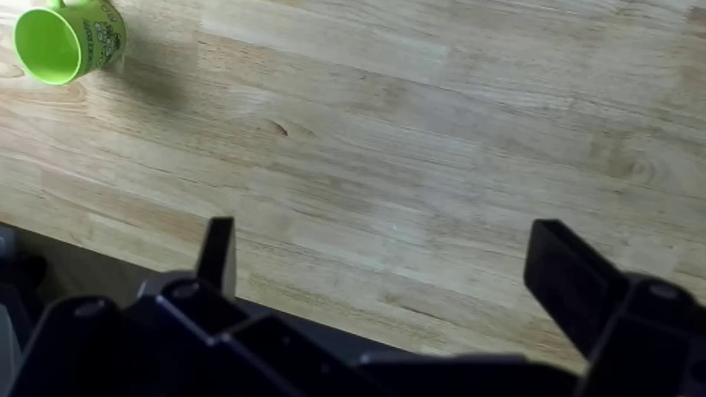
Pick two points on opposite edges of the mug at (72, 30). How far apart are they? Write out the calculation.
Physical size ≈ 12.4 cm
Opposite edges: (25, 70), (107, 1)
Size in the image = √((107 - 25)² + (70 - 1)²) = 107 px
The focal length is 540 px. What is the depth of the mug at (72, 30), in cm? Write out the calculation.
Distance = focal length · physical size / size in the image = 540 · 12.4 / 107 = 62.6 cm
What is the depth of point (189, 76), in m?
0.671
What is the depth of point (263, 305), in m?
0.802
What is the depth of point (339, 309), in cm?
76.6
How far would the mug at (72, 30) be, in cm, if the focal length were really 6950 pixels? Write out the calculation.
Distance = focal length · physical size / size in the image = 6950 · 12.4 / 107 = 805.4 cm
